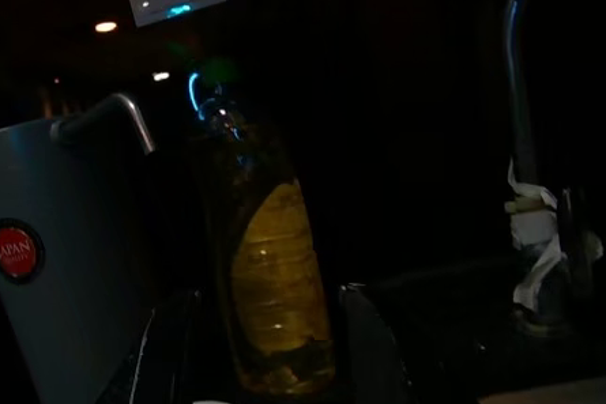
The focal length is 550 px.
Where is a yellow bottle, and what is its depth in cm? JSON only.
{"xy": [268, 279], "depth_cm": 43.2}
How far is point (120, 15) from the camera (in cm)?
46.4
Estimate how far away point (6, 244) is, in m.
0.38
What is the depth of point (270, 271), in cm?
43.1
